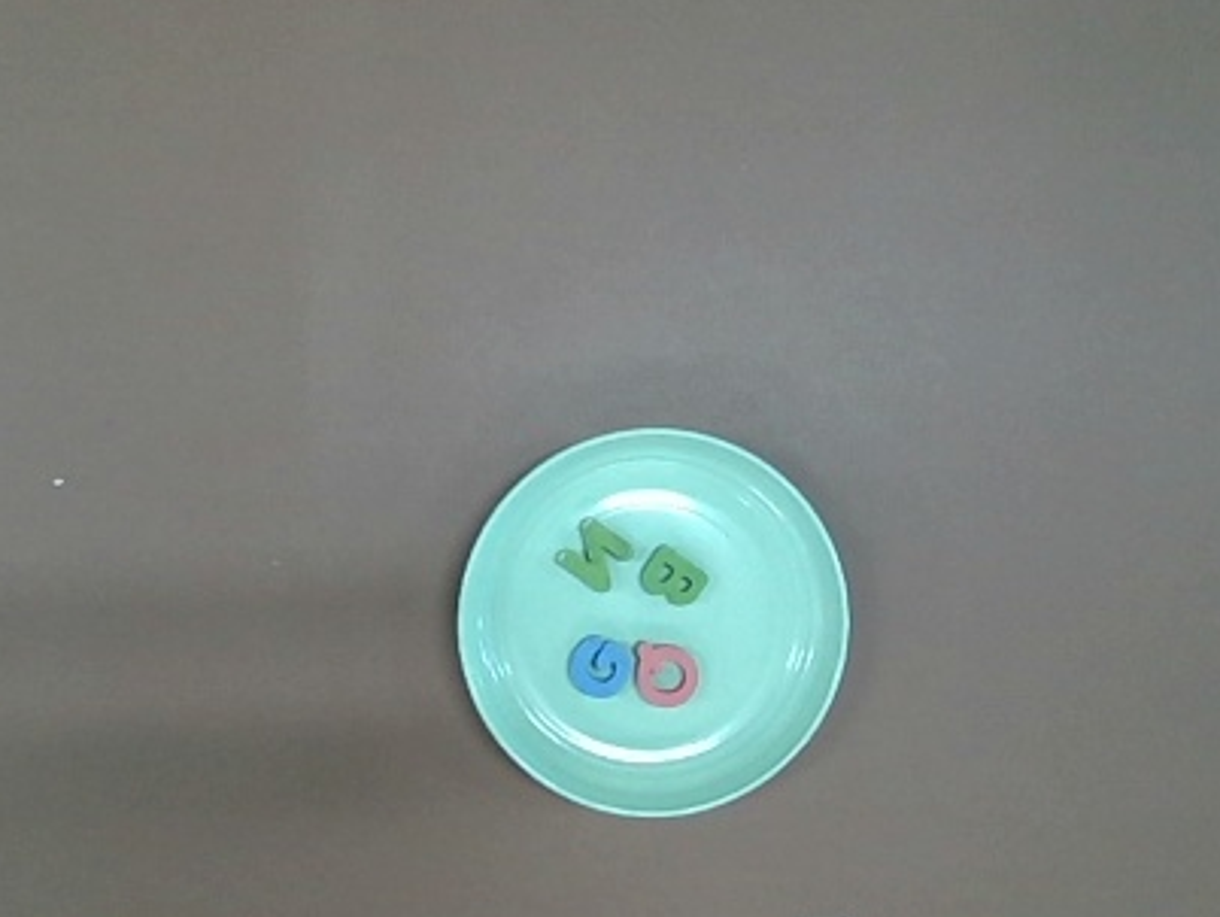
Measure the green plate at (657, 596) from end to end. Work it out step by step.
Actual size ≈ 19.7 cm
Edge pixels: (459, 622), (848, 622)
Apparent size = 848 - 459 = 389 px
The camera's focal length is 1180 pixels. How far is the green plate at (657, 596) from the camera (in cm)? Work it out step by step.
Depth = focal length × actual size / apparent size = 1180 × 19.7 / 389 = 59.8 cm
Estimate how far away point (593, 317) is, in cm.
61.1
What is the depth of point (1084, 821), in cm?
62.5
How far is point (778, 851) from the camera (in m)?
0.626
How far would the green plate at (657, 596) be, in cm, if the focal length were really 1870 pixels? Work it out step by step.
Depth = focal length × actual size / apparent size = 1870 × 19.7 / 389 = 94.7 cm
